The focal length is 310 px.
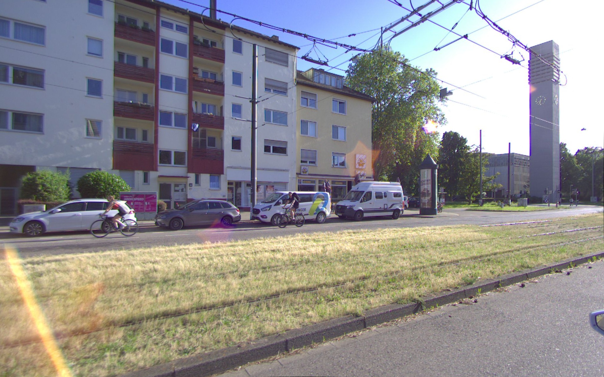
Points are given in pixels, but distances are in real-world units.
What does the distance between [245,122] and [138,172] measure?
31.5ft

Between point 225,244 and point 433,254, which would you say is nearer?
point 433,254

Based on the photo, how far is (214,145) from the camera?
90.2ft

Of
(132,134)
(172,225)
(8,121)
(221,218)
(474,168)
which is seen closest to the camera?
(172,225)

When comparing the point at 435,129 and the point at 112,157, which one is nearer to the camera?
the point at 112,157

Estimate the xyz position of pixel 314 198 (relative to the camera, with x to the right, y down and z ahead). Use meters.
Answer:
(0.68, 0.47, 20.10)

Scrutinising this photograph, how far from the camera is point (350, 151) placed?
34905 millimetres

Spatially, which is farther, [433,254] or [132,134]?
[132,134]

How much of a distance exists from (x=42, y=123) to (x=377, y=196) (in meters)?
23.0

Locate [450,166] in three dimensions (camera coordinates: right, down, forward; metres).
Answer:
(32.64, -5.12, 69.11)

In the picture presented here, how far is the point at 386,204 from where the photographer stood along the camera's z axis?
935 inches

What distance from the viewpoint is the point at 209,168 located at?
25.8 metres

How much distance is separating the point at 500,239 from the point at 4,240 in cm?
1613

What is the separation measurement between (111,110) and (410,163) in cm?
4635

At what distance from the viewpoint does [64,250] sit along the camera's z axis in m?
8.29

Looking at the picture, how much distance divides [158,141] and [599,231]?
85.7 feet

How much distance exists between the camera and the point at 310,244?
7.86m

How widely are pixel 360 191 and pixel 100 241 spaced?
17883 mm

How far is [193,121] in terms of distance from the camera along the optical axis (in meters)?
25.1

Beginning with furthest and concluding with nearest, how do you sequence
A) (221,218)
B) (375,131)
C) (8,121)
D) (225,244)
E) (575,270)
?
(375,131) → (8,121) → (221,218) → (225,244) → (575,270)

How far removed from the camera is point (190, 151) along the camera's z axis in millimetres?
24984

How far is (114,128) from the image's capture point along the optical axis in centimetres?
2339

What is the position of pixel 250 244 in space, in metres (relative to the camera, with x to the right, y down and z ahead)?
(-1.39, 1.34, 7.99)
